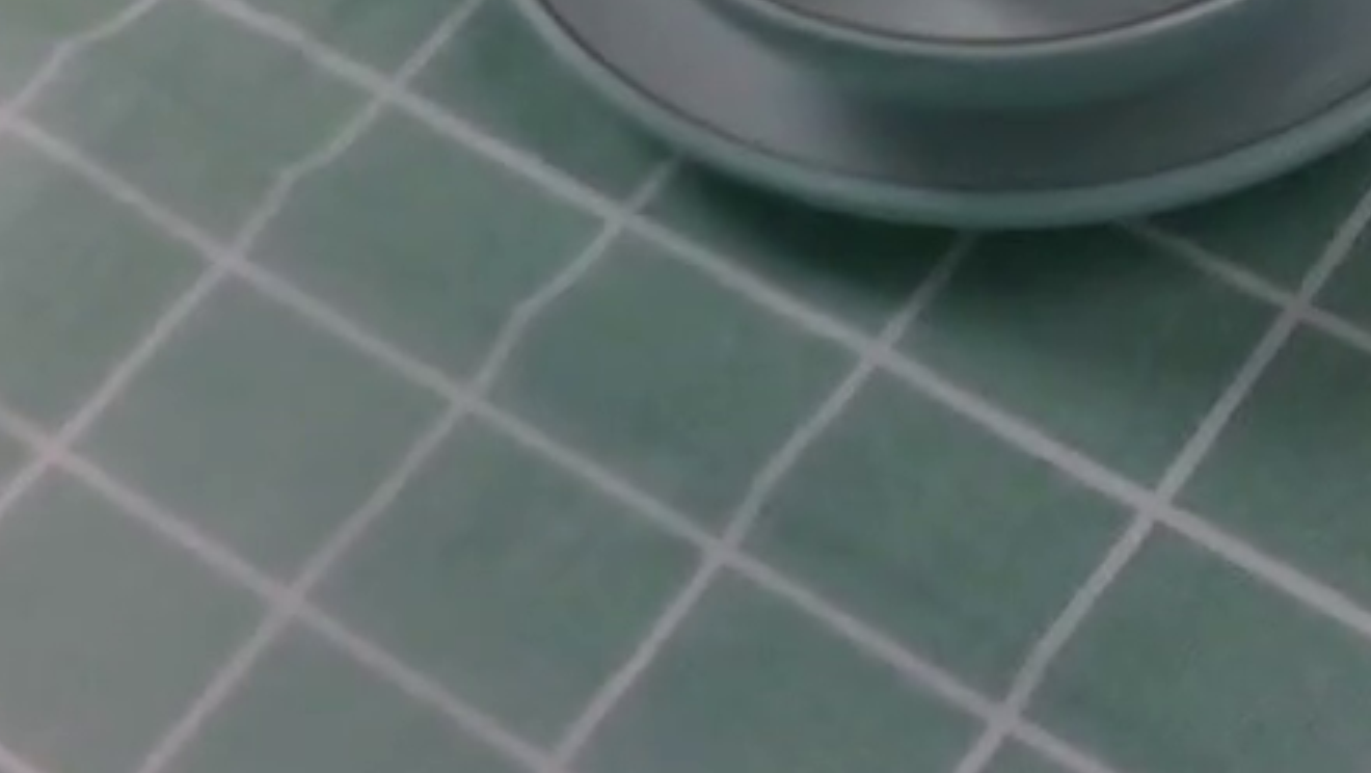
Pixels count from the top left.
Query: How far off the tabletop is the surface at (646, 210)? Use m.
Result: 0.000 meters
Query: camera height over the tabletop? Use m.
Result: 0.355 meters
